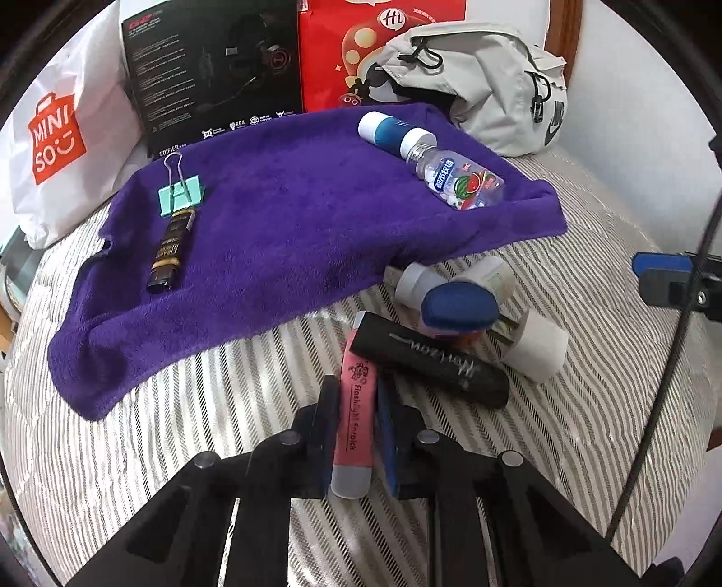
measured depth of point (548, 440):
109 millimeters
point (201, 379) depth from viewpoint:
126 millimeters
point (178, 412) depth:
115 millimeters
